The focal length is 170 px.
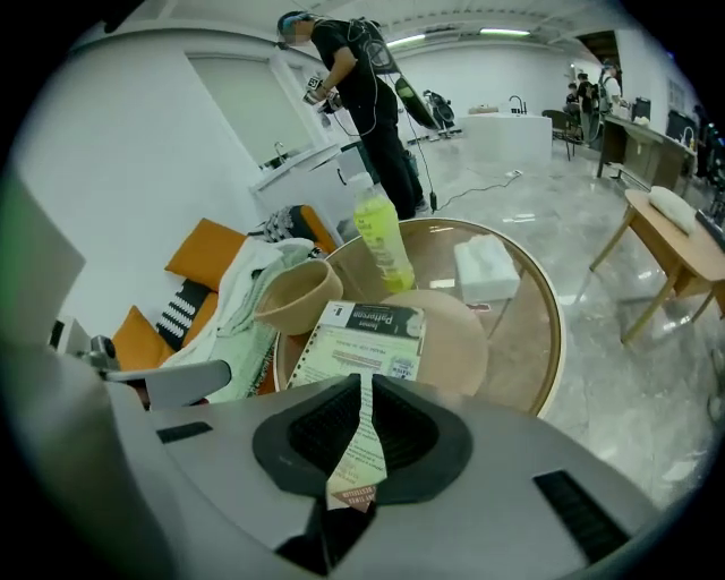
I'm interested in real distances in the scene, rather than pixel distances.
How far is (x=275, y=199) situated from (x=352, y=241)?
1102 mm

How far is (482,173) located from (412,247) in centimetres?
198.9

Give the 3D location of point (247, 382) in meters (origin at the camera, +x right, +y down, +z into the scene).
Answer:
(-0.377, 0.292, 0.444)

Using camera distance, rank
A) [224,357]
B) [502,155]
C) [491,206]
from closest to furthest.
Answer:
[224,357]
[491,206]
[502,155]

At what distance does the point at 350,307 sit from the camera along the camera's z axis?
27.4cm

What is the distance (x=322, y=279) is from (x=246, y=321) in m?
0.42

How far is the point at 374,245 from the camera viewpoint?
254 mm

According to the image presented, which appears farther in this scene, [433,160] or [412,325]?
[433,160]

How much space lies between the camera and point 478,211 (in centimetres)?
110.3

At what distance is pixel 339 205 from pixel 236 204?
796mm

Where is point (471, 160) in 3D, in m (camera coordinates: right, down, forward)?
(1.497, -1.844, 1.825)

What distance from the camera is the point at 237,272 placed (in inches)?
29.27

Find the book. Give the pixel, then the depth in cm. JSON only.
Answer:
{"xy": [365, 340], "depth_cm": 22.8}

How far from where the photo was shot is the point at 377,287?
39.6 cm

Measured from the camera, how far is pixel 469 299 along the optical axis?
0.845 feet

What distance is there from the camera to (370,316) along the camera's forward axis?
0.25m

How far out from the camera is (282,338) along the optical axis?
15.45 inches

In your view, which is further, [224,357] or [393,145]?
[393,145]
